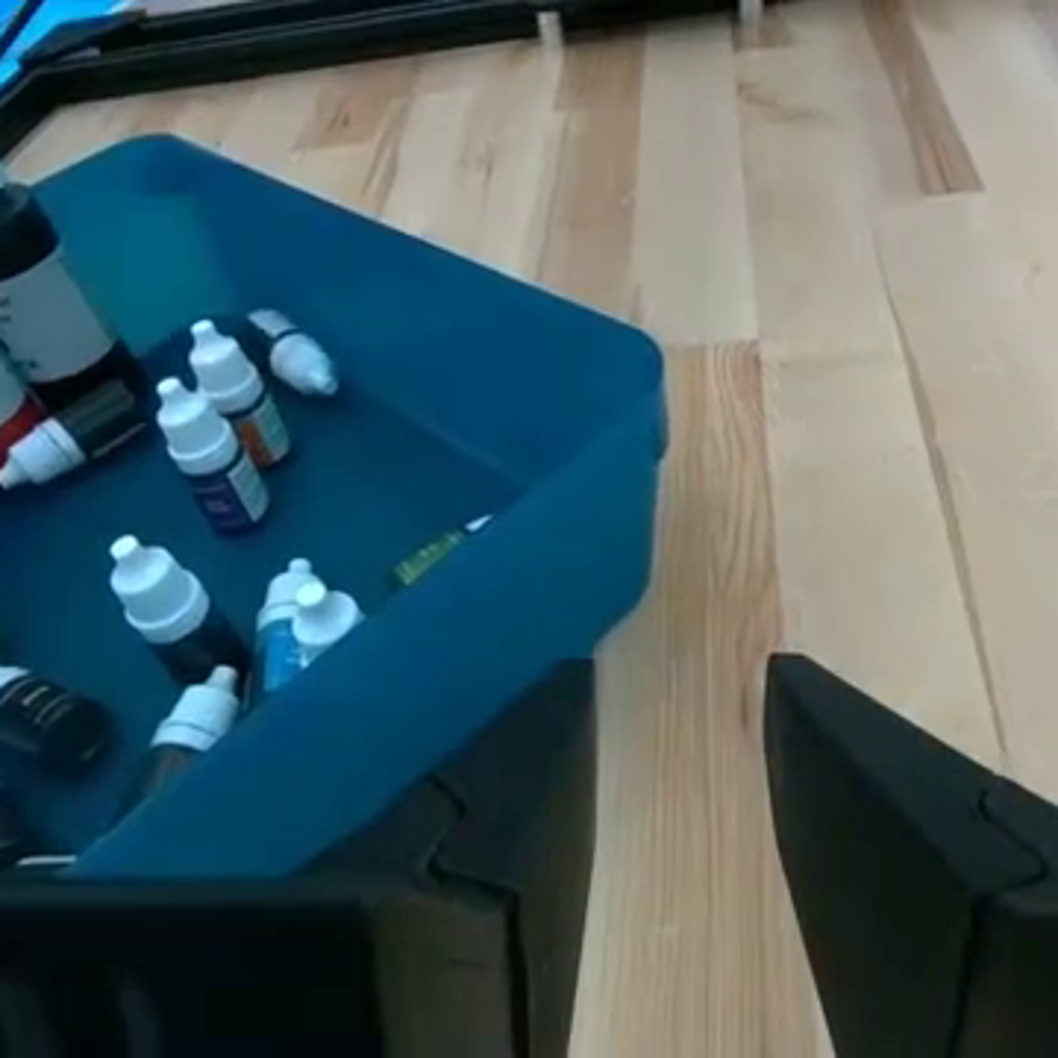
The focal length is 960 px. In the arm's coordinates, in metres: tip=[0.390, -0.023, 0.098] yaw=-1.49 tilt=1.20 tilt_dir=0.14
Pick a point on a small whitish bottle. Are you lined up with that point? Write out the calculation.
Small whitish bottle: pixel (230, 383)
Where the gripper would land if lowered straight down: (737, 1041)
Gap right in the picture ≈ -0.130 m
Gap up in the picture ≈ 0.174 m
Picture right, in the arm's axes = (cos(yaw), sin(yaw)) = (cos(-1.49), sin(-1.49)) = (0.081, -0.997)
Picture up, in the arm's axes = (-sin(yaw), cos(yaw)) = (0.997, 0.081)
Move = gap right × picture right + gap up × picture up = -0.130 × (0.081, -0.997) + 0.174 × (0.997, 0.081) = (0.163, 0.144) m
Target = tip + move = (0.390, -0.023) + (0.163, 0.144) = (0.553, 0.121) m
Length of the move = √(0.163² + 0.144²) = 0.217 m
Lined up (within 0.02 m)? 0.217 ≥ 0.02, so no
